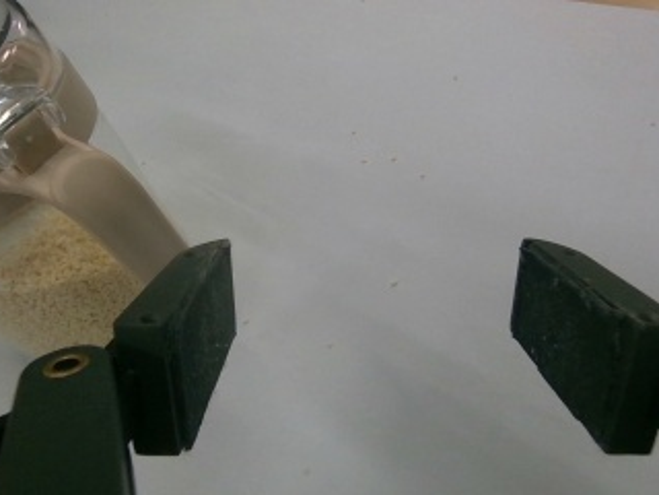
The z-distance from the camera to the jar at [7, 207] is 117 mm.
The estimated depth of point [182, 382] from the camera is 69 mm.
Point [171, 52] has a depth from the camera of 319 mm.
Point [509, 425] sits 138 mm from the camera.
